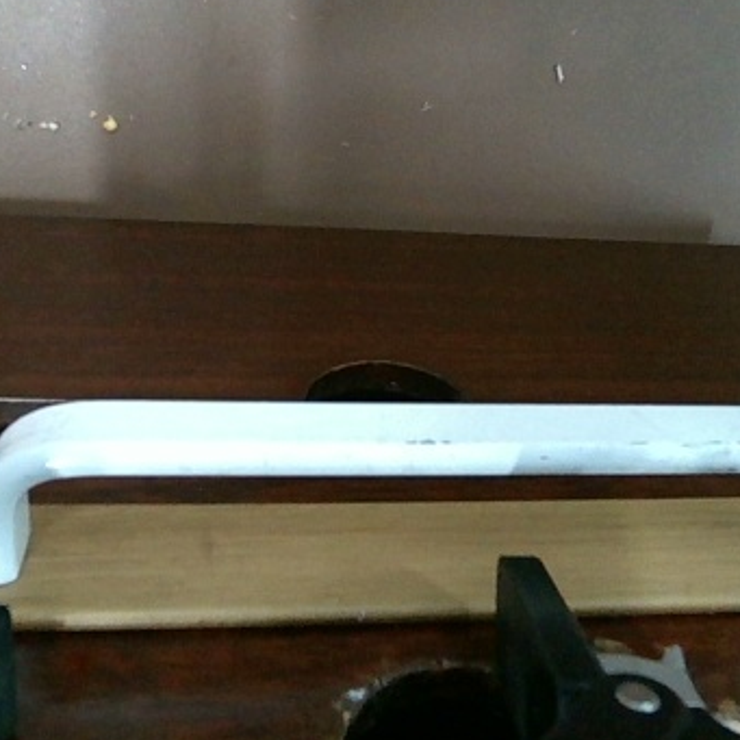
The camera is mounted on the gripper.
Say how the jaws should travel, in their own frame, to arrive at the white handle seen at (x=77, y=439). Give it in centimetres. Roughly is fine. 3 centimetres left, 3 centimetres up and 2 centimetres back
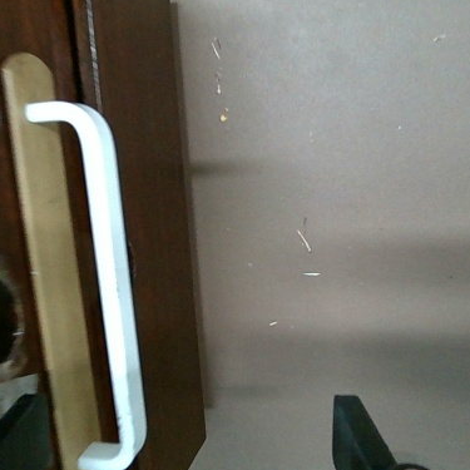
Say how the jaws should travel, in their own frame, to arrive at the white handle seen at (x=105, y=459). Give it in centimetres. Roughly is fine. 4 centimetres left, 5 centimetres down and 5 centimetres forward
